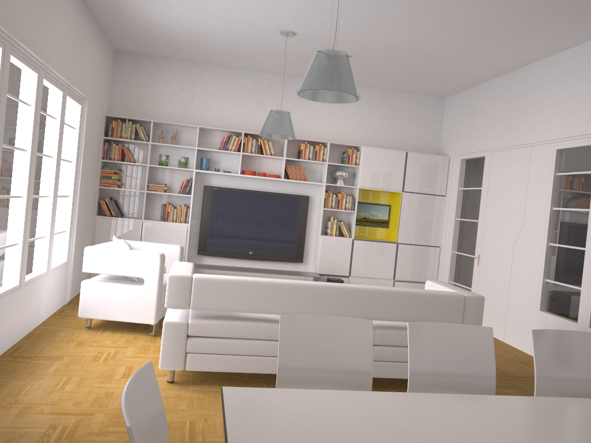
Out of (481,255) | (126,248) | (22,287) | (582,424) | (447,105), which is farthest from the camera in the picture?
(447,105)

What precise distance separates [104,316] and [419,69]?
16.8ft

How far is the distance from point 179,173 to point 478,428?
6.60m

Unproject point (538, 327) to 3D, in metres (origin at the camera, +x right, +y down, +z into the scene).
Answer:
(2.75, 1.32, 5.81)

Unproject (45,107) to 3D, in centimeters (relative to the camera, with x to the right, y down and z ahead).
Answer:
(-238, -99, 489)

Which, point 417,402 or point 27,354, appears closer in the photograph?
point 417,402

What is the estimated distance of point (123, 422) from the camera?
3.21 m

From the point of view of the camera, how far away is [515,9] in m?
4.83

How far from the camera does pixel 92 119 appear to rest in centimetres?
665

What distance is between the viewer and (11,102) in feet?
13.2

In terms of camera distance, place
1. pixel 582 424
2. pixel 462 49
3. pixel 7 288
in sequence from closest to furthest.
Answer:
pixel 582 424 < pixel 7 288 < pixel 462 49

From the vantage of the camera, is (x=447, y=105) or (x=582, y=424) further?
(x=447, y=105)

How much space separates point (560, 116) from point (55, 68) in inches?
211

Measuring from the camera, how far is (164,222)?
755 centimetres

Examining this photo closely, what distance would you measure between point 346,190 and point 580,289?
388 cm

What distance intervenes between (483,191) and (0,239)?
591cm

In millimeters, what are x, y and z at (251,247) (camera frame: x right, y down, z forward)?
(-689, 568, 7989)

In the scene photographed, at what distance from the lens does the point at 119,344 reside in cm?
480

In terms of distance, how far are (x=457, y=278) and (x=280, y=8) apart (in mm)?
5107

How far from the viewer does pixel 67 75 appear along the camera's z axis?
17.5 ft

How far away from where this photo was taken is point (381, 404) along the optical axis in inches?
79.1

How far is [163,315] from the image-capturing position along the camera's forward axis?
5.46 m
